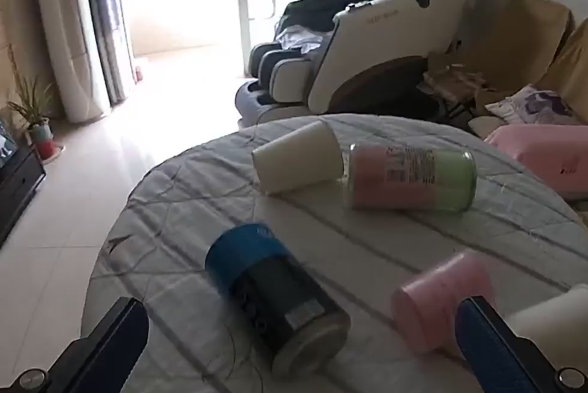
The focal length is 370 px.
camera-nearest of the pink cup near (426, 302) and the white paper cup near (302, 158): pink cup
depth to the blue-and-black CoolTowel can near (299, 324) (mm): 214
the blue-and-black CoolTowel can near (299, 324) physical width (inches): 2
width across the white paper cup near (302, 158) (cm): 6
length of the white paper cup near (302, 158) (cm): 9
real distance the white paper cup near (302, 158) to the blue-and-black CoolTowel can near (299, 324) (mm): 211
